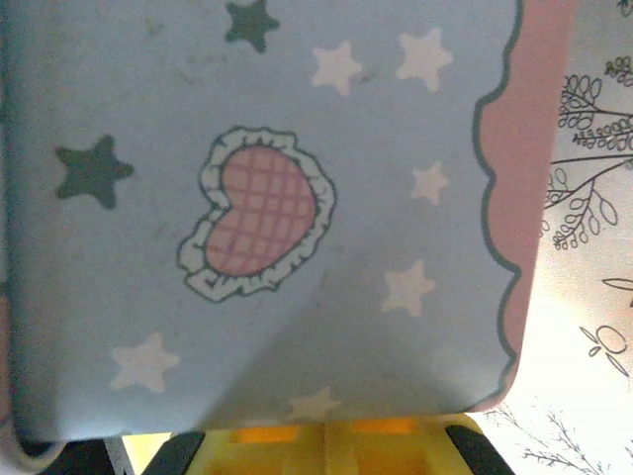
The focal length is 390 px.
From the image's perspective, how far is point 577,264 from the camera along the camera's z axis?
7.9 cm

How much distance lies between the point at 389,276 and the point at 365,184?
0.014 meters

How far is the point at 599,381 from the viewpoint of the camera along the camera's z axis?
0.080m

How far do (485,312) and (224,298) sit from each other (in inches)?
1.61

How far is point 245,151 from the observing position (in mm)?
51

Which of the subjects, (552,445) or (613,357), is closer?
(613,357)

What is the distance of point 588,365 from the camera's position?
0.082 m

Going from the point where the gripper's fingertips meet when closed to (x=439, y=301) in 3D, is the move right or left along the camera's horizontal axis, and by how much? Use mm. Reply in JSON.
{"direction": "right", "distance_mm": 18}

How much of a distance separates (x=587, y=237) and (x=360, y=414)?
0.055 m

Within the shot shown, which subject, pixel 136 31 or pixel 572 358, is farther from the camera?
pixel 572 358

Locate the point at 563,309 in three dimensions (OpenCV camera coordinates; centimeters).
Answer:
(5.4, 1.6, 8.5)

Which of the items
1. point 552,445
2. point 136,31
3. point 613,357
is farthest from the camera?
point 552,445

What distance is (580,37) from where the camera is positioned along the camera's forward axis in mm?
67

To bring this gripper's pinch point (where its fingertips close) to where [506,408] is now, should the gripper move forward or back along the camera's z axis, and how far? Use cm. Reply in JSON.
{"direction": "forward", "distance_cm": 2.1}

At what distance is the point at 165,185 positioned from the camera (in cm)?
5.1

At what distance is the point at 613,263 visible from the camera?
71 mm

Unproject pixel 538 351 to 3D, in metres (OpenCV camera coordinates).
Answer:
(0.055, 0.029, 0.096)

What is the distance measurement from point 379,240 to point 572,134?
4.7cm

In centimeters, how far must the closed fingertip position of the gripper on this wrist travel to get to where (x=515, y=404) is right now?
5.9

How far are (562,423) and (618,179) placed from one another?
0.204 feet

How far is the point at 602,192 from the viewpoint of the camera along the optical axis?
70mm

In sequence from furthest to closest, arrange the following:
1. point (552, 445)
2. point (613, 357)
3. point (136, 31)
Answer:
point (552, 445), point (613, 357), point (136, 31)

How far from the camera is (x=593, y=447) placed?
8.6 cm

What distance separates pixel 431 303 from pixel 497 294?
11 mm

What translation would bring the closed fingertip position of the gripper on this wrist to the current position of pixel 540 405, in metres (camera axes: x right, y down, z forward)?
(0.057, 0.008, 0.007)

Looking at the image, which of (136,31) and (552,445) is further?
(552,445)

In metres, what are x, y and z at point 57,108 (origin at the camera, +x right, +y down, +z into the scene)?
(-0.032, -0.016, 0.047)
